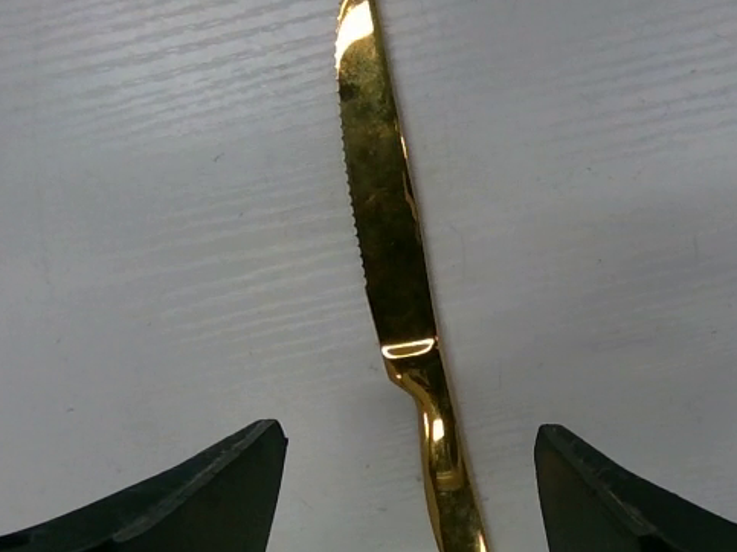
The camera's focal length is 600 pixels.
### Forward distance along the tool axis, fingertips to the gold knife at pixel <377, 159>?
7cm

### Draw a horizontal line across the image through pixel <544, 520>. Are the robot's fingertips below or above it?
above

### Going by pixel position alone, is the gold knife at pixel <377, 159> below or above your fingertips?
above

